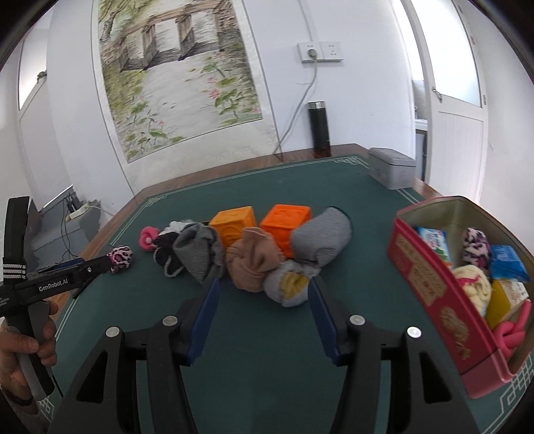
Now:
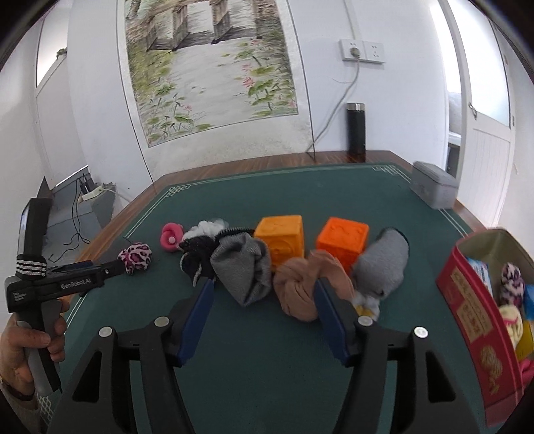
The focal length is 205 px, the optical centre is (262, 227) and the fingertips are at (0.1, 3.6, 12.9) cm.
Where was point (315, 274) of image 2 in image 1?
[250, 248]
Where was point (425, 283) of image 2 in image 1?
[375, 255]
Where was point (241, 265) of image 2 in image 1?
[198, 249]
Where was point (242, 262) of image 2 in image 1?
[198, 246]
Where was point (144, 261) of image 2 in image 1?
[126, 260]
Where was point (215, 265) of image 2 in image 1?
[176, 251]
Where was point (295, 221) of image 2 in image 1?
[244, 211]
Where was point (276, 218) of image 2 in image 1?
[229, 210]
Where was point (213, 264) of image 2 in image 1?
[175, 250]
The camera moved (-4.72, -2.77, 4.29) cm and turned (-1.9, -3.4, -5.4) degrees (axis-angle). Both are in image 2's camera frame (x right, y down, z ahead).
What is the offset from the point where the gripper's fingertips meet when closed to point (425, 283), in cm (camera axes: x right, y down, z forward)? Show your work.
Match in image 1: (375, 255)
Lens distortion: too large to triangulate
Depth by eye ≈ 19.5 cm
Right of the camera ≈ 21.1 cm
Down from the camera ≈ 7.2 cm
From the fingertips = (right, down, depth) − fingertips = (21.1, 7.2, 19.5) − (0.1, 3.6, 12.9) = (21.0, 3.6, 6.6) cm
Between the fingers? no
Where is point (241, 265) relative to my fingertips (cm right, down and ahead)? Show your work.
Match in image 1: (198, 249)
Lens distortion: too large to triangulate
Depth by eye ≈ 21.3 cm
Right of the camera = (x − centre x) × depth ÷ focal length = (241 − 262) × 21.3 ÷ 205 = -2.2 cm
Down from the camera = (y − centre y) × depth ÷ focal length = (265 − 227) × 21.3 ÷ 205 = 3.9 cm
From the fingertips = (right, down, depth) − fingertips = (-2.2, 3.9, 21.3) − (0.1, 3.6, 12.9) = (-2.3, 0.3, 8.4) cm
Between the fingers? no
